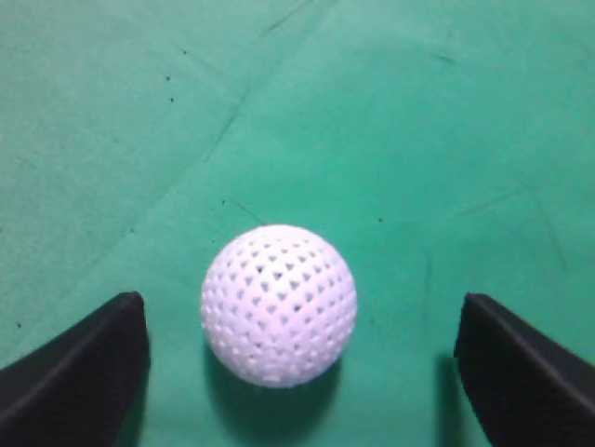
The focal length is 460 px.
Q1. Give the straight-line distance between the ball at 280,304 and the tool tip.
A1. roughly 2.4 cm

